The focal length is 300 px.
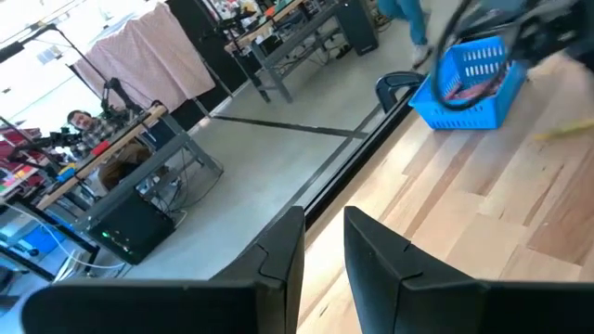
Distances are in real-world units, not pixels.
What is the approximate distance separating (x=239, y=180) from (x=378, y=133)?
2333 mm

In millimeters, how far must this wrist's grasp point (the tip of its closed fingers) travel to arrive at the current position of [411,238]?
254

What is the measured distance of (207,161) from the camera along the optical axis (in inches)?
119.34

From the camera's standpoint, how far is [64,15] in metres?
3.50

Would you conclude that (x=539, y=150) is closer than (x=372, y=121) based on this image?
Yes

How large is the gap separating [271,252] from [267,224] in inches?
77.64

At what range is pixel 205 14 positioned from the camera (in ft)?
14.09

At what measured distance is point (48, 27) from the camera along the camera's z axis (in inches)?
134.23

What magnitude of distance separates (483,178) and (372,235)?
1.038 ft

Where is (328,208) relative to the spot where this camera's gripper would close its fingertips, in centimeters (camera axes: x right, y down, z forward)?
(3.3, 3.8, 33.3)

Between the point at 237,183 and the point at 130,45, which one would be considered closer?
the point at 237,183

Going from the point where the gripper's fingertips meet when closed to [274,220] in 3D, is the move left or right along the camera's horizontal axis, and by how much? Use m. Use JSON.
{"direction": "left", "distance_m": 0.174}

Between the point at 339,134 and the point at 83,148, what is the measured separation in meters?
2.38

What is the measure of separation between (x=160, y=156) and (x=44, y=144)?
120.4cm

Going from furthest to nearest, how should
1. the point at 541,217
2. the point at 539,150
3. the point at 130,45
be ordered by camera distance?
the point at 130,45 → the point at 539,150 → the point at 541,217

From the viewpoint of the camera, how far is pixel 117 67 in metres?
3.84

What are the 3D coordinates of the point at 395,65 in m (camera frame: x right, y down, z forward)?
(0.882, -0.948, 2.724)

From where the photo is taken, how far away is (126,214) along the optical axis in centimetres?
252.4

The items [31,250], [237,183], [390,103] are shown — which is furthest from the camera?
[31,250]

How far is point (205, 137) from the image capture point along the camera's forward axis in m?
4.33

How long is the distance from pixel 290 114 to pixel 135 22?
2.52 m

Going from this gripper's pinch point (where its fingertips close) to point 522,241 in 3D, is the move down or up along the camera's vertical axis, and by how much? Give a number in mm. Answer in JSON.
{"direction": "down", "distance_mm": 45}

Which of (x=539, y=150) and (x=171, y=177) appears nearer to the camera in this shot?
(x=539, y=150)

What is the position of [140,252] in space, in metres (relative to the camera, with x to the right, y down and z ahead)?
(-1.381, 0.727, 2.603)

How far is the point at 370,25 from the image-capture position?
10.531 ft

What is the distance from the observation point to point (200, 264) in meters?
2.10

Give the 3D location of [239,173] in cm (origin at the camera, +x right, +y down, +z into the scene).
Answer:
(-55.1, 4.2, 281.2)
